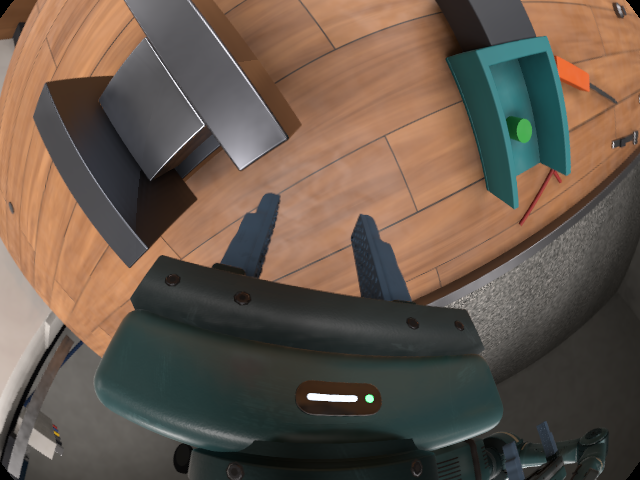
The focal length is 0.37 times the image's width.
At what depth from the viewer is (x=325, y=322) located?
0.06 meters

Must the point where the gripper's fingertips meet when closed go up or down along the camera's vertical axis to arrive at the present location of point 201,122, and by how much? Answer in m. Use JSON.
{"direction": "up", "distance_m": 0.075}

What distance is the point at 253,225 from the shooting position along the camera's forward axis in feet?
0.35

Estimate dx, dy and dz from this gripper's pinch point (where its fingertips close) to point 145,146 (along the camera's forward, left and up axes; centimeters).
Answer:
(0.1, 15.0, 6.6)

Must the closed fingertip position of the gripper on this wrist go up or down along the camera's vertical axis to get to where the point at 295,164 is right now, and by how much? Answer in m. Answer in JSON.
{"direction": "up", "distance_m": 0.078}

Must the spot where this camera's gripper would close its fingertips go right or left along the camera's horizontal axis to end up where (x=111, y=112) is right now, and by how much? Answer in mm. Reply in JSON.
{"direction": "left", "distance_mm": 189}

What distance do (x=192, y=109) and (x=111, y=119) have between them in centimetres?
9.5

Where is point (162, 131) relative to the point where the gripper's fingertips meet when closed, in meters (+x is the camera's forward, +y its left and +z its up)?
(-0.004, 0.128, 0.074)

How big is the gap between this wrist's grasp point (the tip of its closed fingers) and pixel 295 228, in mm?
179

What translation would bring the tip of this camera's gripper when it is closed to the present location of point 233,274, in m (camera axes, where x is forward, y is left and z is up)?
(-0.088, 0.023, -0.025)

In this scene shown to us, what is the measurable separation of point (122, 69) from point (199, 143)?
113 millimetres

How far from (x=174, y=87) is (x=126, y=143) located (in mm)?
73

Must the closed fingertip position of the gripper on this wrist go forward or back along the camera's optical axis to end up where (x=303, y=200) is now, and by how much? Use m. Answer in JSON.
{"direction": "forward", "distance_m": 0.153}

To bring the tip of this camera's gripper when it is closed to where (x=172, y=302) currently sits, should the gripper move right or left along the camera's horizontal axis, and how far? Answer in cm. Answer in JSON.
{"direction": "left", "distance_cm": 3.5}

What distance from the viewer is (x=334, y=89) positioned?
0.753ft

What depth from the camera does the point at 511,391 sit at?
9.826 ft

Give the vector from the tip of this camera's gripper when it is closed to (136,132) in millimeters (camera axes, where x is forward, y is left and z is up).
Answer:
(-7, 158, 79)

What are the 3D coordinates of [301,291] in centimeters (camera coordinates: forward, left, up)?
(6.6, 0.5, -1.5)

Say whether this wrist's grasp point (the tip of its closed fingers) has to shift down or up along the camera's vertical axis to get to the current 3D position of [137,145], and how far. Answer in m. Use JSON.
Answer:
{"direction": "up", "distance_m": 0.069}

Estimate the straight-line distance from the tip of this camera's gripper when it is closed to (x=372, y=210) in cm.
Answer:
17.9
